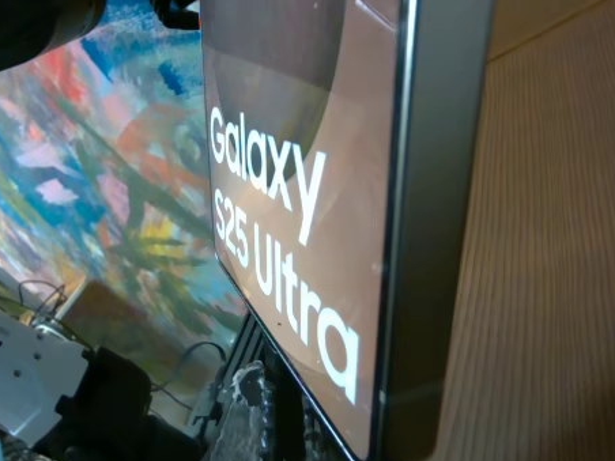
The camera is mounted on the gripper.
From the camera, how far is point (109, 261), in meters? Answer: Around 1.452 meters.
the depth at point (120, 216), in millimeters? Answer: Around 1233 millimeters.
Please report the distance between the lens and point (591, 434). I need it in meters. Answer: Around 0.248 meters.
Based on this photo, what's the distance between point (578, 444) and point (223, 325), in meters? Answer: Around 1.369 meters.
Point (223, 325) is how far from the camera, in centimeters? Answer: Around 152.6 centimeters.
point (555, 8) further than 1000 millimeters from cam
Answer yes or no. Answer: No.
